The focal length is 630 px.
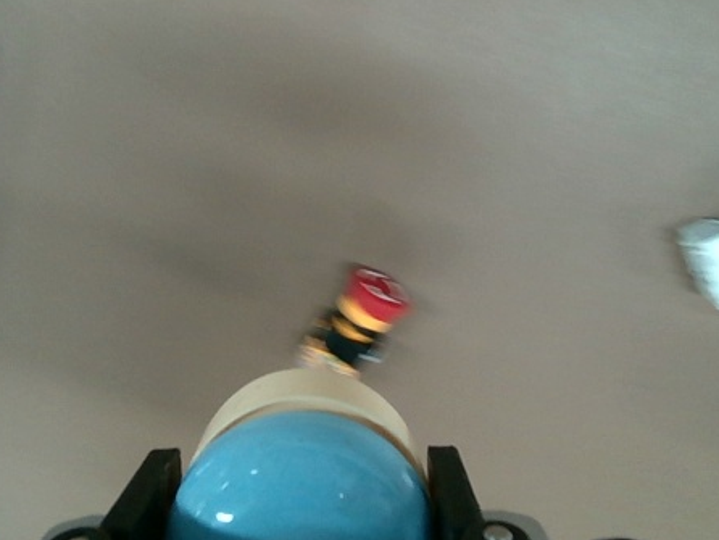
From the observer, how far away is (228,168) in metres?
0.39

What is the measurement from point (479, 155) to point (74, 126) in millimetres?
260

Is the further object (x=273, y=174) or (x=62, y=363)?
(x=62, y=363)

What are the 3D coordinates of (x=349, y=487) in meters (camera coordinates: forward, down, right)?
(0.129, 0.044, -0.002)

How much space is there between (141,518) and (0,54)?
0.38 m

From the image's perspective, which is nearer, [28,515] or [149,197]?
[149,197]

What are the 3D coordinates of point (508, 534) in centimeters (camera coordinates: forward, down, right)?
(11.4, 4.7, 2.7)

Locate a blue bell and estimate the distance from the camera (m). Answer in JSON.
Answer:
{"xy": [302, 521], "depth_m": 0.125}

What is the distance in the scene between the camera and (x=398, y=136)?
1.218ft

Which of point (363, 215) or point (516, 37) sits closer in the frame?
point (516, 37)

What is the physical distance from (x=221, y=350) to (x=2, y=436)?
20.9 cm

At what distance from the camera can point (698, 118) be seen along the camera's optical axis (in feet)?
1.13

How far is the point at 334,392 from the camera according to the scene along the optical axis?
0.15 m

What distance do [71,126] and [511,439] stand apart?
0.36 metres

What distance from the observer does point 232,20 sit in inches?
14.31

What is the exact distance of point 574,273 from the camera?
1.253 ft

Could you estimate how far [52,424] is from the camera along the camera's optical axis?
47.8cm

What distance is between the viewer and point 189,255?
0.42 metres
